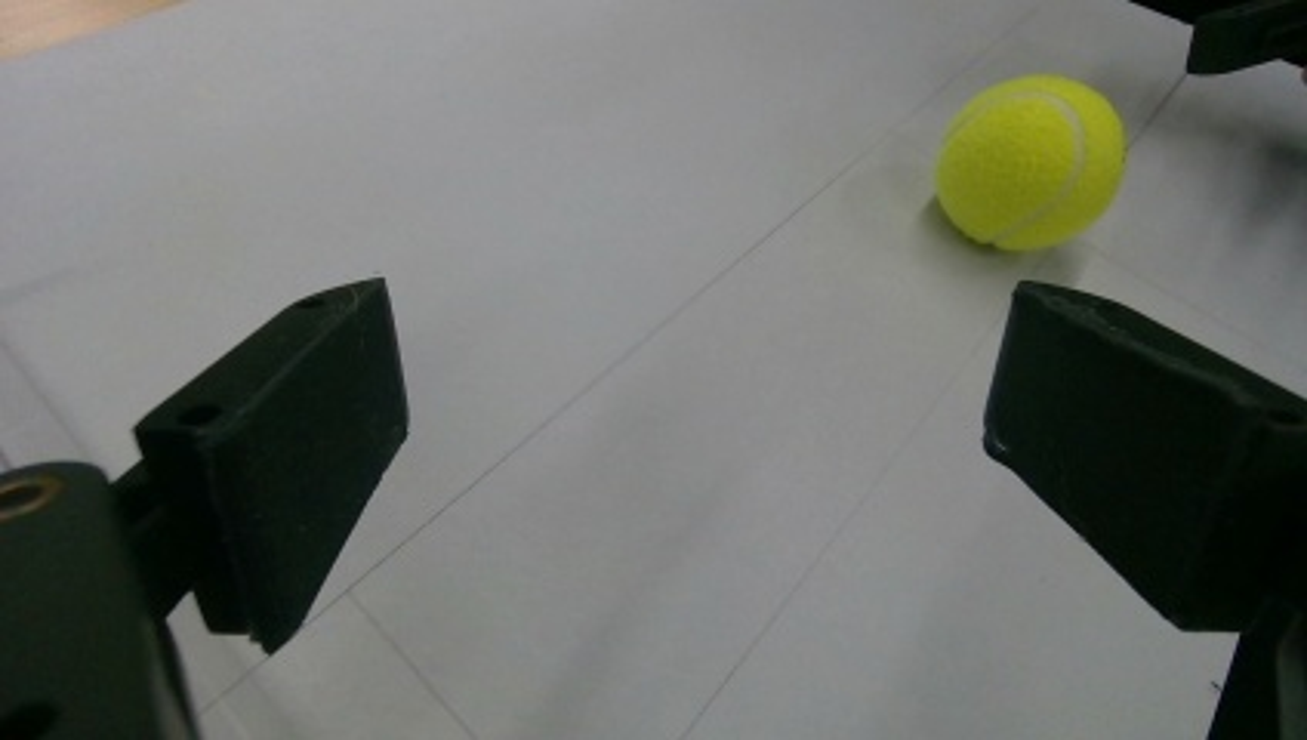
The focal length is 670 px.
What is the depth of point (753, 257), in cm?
27.0
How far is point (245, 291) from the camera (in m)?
0.232
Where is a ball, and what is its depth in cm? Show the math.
Location: (1031, 164)
Opposite edges: (1031, 75), (1031, 251)
Size in the image = 251 - 75 = 176 px
Real size ~ 6.6 cm
Distance = focal length * real size / size in the image = 670 * 6.6 / 176 = 25.1 cm
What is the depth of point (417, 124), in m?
0.292
